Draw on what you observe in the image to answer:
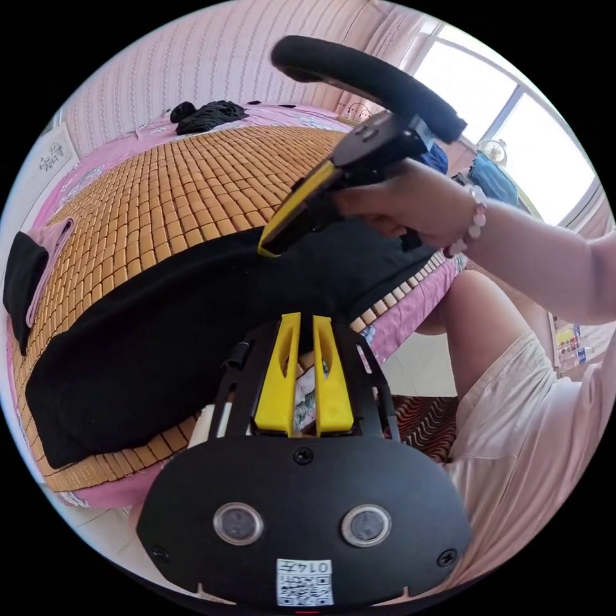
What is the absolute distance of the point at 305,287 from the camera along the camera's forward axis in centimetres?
20.6

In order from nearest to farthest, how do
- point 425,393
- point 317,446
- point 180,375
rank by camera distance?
point 317,446, point 180,375, point 425,393

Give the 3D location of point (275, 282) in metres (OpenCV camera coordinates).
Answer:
(-0.038, -0.035, 0.198)

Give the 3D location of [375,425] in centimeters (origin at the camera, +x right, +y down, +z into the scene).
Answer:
(2.5, 4.2, 5.8)

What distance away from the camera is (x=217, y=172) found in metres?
0.275

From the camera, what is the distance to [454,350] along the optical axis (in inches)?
11.91

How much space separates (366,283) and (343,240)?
7.8 centimetres

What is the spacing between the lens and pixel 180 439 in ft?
0.392

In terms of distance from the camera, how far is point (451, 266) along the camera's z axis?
0.351 meters

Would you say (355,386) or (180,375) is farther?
(180,375)

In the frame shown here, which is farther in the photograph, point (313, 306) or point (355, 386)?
point (313, 306)

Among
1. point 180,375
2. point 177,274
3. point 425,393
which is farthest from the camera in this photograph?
point 425,393

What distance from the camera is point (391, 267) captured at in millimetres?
261

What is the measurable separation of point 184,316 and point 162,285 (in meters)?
0.049

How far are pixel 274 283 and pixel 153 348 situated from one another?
0.145 meters

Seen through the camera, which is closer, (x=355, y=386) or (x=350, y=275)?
(x=355, y=386)

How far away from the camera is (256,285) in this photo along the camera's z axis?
190 mm

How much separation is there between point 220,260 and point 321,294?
123 millimetres

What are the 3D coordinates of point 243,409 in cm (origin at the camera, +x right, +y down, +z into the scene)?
(-2.6, 3.8, 6.3)

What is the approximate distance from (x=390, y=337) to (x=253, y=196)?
31.2cm

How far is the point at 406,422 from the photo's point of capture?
11.76 inches

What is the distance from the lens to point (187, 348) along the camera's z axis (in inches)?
5.68

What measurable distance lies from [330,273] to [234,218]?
0.161 meters
